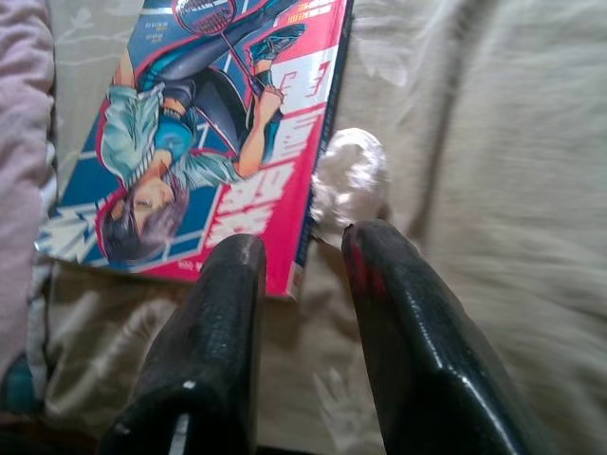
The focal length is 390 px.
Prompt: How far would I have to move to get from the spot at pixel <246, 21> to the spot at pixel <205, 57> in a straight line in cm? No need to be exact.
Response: ~4 cm

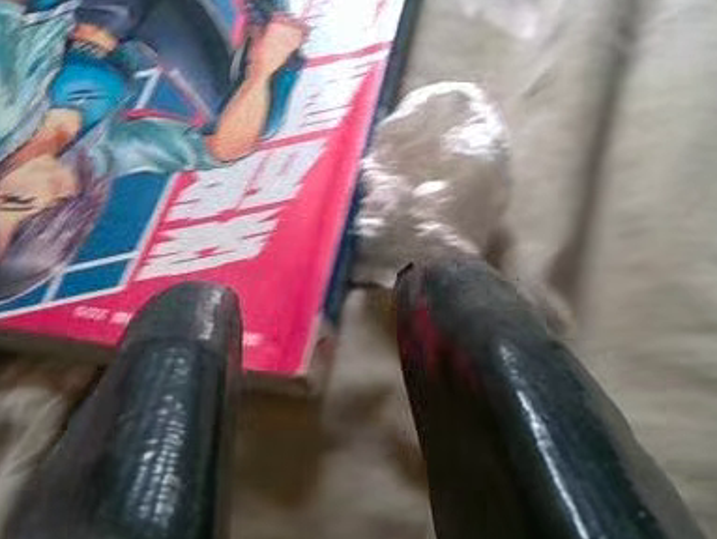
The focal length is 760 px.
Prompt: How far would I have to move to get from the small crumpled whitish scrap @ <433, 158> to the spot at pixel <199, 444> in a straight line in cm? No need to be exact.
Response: ~12 cm

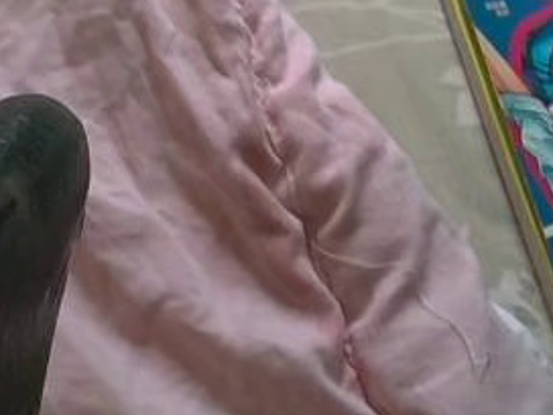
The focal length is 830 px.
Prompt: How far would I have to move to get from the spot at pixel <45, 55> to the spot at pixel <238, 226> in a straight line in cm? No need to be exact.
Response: ~7 cm

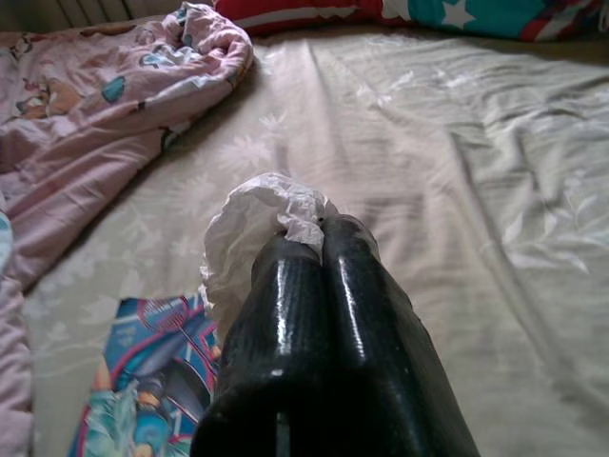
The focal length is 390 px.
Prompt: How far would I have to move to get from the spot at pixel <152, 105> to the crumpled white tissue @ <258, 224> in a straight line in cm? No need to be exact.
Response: ~51 cm

